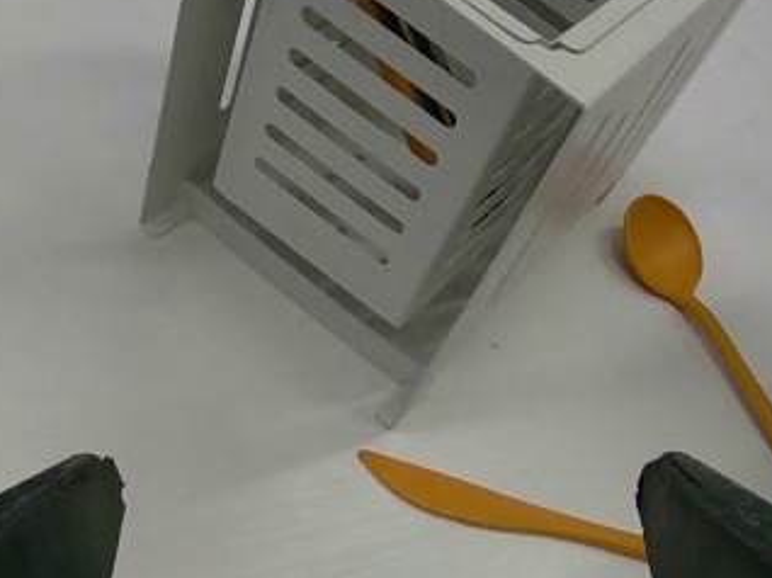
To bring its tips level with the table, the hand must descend 11.3 centimeters.
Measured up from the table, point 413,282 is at 4.6 centimeters.
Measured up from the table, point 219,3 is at 8.4 centimeters.
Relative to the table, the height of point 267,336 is 0.0 centimeters.
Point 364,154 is 7.0 centimeters above the table.
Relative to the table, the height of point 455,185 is 8.3 centimeters.
